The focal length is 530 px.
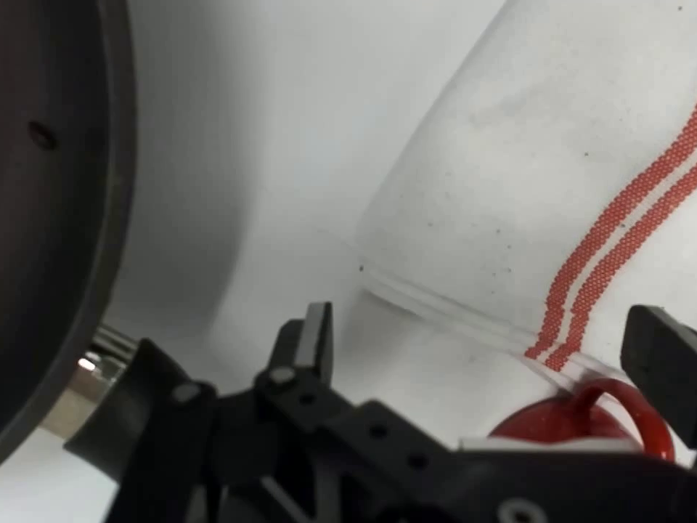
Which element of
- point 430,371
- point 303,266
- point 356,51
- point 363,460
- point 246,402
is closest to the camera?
point 363,460

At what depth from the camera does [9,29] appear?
0.161 meters

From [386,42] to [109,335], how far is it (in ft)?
0.430

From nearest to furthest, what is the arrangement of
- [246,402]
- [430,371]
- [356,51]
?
[246,402] → [356,51] → [430,371]

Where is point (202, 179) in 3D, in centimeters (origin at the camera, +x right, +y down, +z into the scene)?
(-5.2, -3.0, 19.4)

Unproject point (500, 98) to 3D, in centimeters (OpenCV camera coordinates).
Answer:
(5.3, -5.7, 18.3)

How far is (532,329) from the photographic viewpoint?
21.6 cm

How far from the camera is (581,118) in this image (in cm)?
18.6

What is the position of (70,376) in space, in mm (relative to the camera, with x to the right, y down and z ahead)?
(-75, 31, 149)

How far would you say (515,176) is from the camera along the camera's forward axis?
7.58 inches

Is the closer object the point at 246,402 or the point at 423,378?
the point at 246,402

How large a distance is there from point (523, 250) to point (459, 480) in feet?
0.456

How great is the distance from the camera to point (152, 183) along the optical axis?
19.2cm

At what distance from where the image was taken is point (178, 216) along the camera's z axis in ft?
0.649

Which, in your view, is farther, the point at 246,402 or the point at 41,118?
the point at 41,118

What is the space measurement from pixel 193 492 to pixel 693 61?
20.3 centimetres

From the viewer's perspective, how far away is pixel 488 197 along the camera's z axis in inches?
7.66

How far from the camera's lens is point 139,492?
83mm

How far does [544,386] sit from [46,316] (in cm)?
20.7

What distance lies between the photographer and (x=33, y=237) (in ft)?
0.594

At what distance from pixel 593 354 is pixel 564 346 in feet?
0.049

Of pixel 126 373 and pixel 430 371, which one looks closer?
pixel 126 373

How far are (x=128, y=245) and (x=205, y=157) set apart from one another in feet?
0.143
